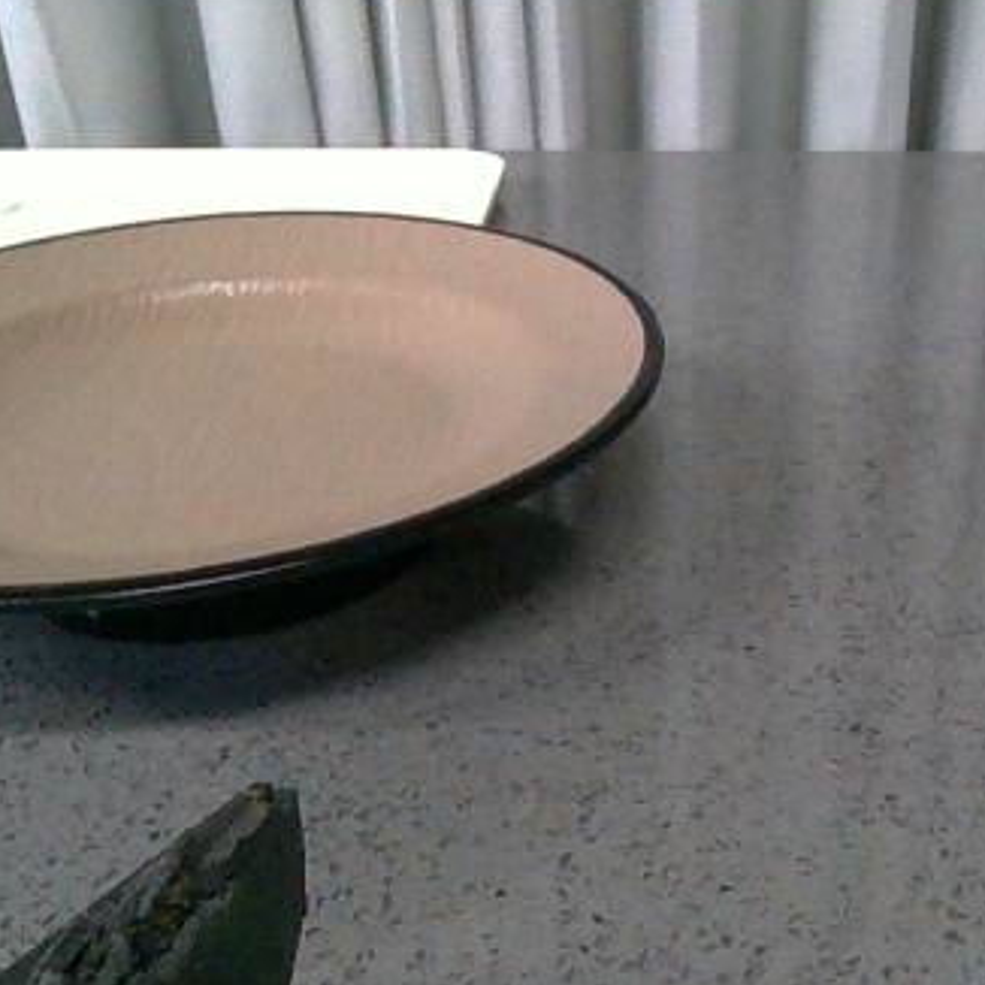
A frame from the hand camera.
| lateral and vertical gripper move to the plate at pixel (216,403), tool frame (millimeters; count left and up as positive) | 135, -62 |
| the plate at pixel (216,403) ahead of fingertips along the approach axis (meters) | 0.23 |
